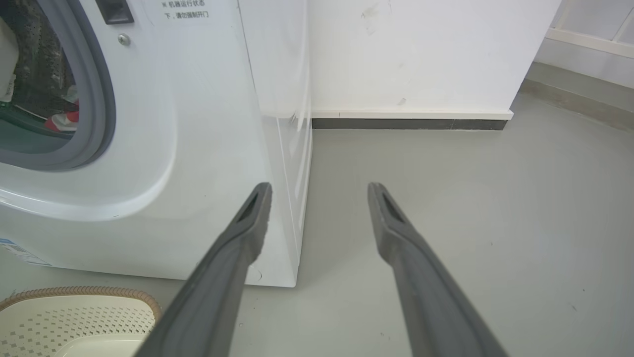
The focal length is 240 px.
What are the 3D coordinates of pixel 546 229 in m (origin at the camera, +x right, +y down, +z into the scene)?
(0.562, 0.131, 0.570)

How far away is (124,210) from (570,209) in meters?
0.973

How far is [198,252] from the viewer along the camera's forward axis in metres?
0.392

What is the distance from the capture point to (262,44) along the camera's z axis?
21.0 centimetres

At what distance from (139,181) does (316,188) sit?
1.491ft

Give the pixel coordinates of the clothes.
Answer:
(64, 120)

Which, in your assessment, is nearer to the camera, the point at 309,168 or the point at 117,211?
the point at 117,211

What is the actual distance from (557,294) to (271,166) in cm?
62.2

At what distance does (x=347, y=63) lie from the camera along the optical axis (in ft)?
2.494

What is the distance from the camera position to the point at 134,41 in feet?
0.622

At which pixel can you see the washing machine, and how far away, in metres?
(197, 124), 0.218 metres

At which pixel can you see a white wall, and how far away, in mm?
(411, 49), 717 mm

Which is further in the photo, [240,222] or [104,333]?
[104,333]

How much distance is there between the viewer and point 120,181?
314 millimetres

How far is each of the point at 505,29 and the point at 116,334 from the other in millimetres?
1149

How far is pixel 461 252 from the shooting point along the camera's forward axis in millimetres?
539

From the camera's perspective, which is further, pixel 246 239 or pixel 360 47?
pixel 360 47

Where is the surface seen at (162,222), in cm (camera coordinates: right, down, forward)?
(-21.1, 6.6, 33.5)

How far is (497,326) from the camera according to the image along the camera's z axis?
16.93 inches

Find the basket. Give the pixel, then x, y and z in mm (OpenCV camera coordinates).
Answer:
(74, 312), at (-396, 226, 379)

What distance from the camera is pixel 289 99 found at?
0.356m
